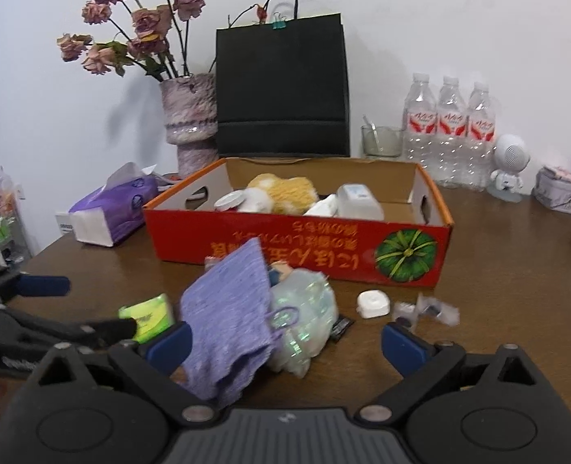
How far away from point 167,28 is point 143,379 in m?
0.60

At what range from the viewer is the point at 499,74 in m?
0.45

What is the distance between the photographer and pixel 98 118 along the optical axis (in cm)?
79.3

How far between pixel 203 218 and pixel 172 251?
0.238ft

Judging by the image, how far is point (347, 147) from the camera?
0.52 meters

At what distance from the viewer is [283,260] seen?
0.31 meters

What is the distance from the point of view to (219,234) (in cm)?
31.0

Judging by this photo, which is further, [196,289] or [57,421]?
[196,289]

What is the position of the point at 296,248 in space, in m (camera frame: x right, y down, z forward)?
(0.011, 0.016, 0.295)

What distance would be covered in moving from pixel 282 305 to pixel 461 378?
0.428 ft

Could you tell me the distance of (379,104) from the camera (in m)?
0.57

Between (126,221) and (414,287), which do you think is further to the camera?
(126,221)

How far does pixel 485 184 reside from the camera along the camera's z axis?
0.53 m

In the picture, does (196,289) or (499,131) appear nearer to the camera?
(196,289)

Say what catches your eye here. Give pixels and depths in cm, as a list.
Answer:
- purple knitted pouch (228,318): 19.7 cm
- red cardboard box (287,245): 29.5 cm

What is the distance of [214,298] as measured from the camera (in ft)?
0.77

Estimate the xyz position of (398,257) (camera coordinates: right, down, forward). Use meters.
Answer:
(0.105, 0.023, 0.269)

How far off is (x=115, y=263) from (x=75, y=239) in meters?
0.17
